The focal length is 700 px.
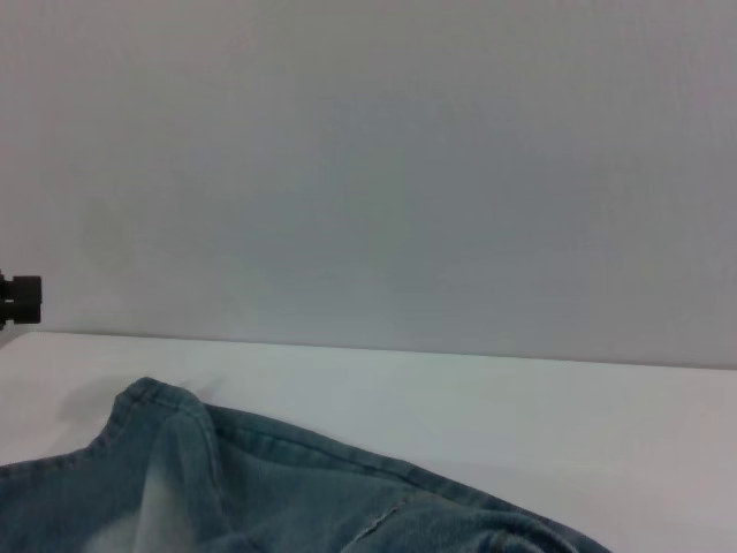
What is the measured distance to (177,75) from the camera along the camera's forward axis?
448 mm

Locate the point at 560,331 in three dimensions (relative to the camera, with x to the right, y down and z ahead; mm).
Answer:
(111, 32, 424)

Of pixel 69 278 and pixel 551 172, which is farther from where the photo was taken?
pixel 69 278

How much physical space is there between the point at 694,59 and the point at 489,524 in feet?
0.73

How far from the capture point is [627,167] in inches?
13.41

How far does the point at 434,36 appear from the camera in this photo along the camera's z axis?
34.6cm

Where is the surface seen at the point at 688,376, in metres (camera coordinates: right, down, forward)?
(0.169, 0.053, 0.382)

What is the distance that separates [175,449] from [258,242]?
0.16 m

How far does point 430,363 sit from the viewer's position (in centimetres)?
48.2

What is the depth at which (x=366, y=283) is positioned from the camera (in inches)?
19.08

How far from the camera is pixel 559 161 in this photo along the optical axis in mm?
356

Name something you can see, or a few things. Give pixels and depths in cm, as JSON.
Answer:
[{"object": "denim", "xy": [232, 490], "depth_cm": 43.1}]

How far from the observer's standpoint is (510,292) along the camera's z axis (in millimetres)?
424

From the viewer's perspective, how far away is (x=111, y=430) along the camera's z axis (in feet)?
1.76

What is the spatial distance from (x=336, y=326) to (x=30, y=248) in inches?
13.70

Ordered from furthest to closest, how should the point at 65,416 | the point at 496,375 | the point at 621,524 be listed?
the point at 65,416 → the point at 496,375 → the point at 621,524

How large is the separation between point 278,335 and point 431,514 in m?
0.27

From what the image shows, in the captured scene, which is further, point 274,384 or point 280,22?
point 274,384
